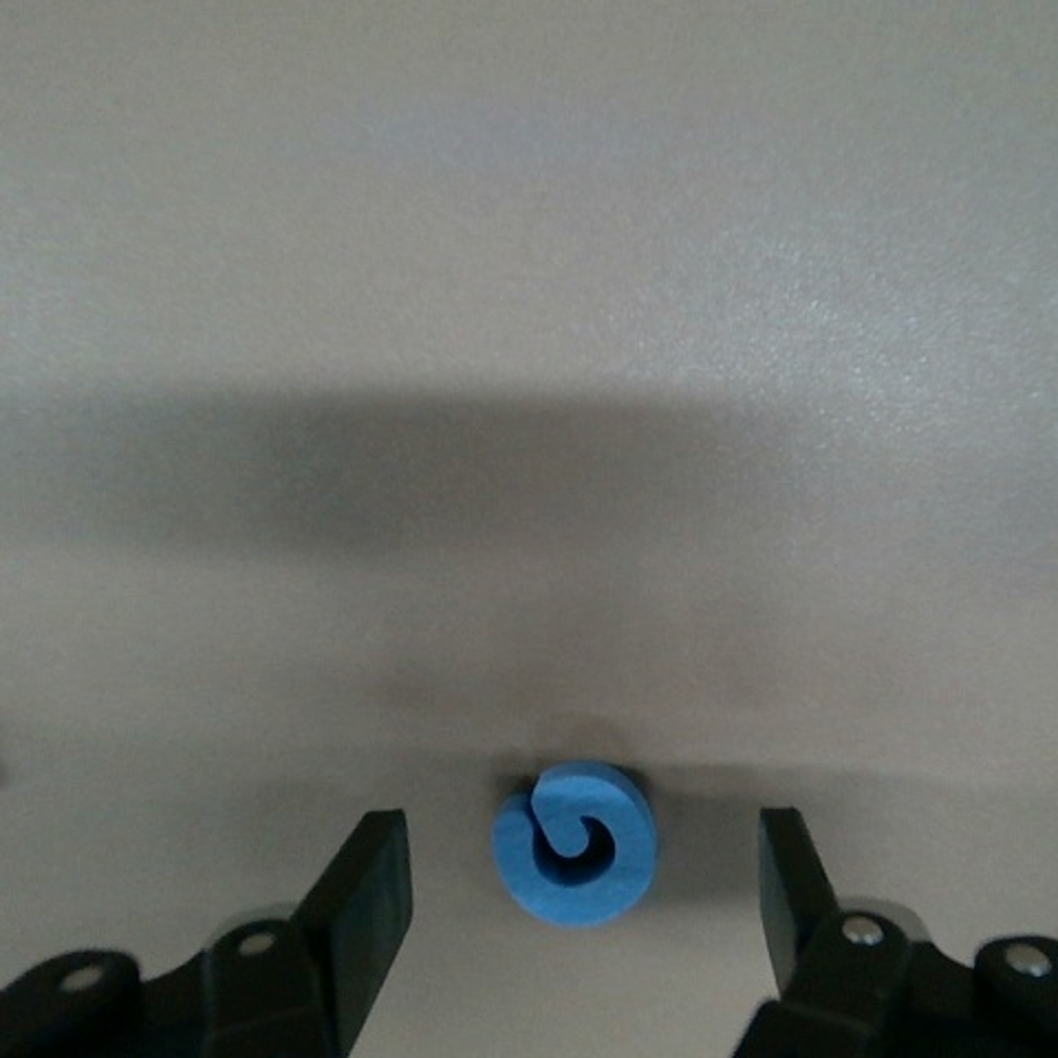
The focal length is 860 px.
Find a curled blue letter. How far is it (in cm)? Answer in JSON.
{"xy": [576, 843], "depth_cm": 16.4}
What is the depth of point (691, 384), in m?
0.160
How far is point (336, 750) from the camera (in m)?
0.170
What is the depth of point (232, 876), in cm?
17.4
